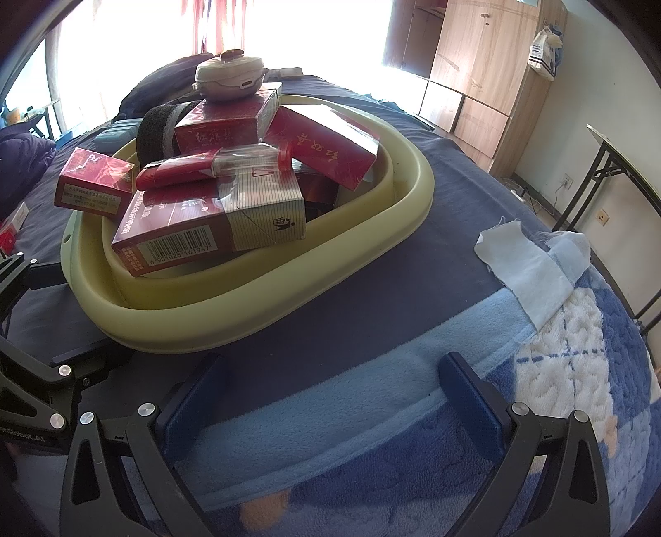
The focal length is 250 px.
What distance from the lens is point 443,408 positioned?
12.2 cm

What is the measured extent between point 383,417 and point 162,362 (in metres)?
0.131

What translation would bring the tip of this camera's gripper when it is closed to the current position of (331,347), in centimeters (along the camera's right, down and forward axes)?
(-0.3, 0.1, 1.3)

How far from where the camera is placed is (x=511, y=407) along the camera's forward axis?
69mm

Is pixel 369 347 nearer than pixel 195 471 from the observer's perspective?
No

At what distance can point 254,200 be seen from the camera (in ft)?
0.340

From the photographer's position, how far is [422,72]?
52.06 inches

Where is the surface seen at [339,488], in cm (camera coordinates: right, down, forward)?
(0.3, 10.0, 9.3)

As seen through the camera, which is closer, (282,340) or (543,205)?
(282,340)

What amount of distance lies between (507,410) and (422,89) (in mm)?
2121

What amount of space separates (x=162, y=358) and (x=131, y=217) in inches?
3.28

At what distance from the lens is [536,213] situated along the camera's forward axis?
1.191 metres

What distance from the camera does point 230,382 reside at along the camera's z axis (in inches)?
4.76

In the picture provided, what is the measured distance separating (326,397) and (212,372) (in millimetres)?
60

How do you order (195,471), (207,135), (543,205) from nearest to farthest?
(195,471) → (207,135) → (543,205)

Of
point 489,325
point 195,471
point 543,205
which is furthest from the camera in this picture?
point 543,205

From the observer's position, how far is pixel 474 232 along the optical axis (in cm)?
22.8

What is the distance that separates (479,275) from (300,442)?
186 millimetres

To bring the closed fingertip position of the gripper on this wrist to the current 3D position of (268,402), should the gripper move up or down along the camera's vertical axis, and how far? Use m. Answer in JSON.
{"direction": "down", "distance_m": 0.027}

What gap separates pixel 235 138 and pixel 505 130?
1.667 m

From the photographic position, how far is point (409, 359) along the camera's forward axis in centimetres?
14.1

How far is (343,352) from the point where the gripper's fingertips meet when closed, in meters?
0.013

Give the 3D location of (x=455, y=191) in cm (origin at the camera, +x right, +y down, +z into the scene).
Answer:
(14.6, -10.9, 26.8)

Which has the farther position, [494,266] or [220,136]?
[494,266]

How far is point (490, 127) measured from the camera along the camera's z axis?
1133 mm

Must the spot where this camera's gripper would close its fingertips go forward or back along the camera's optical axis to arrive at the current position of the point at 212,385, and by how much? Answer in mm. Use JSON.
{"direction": "back", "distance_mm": 28}

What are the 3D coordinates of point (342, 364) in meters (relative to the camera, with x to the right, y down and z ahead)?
(0.005, 0.046, 0.137)
